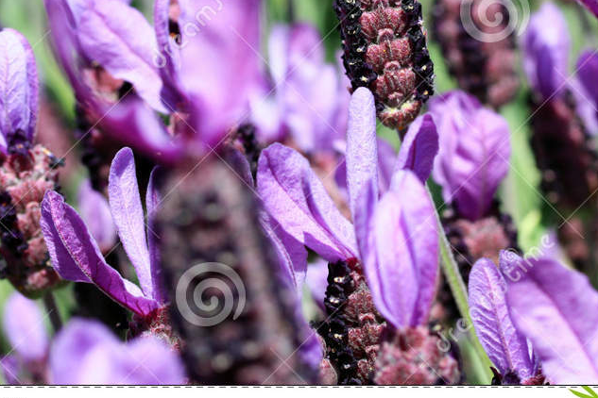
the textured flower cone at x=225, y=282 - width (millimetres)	12
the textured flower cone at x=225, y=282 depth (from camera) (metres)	0.19
